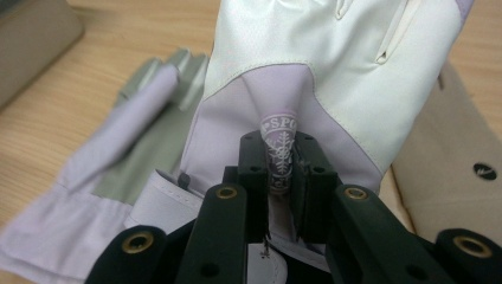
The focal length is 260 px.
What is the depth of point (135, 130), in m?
0.217
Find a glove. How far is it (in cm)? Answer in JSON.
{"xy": [323, 70], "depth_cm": 10.3}
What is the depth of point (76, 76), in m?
0.328
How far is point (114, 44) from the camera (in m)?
0.356
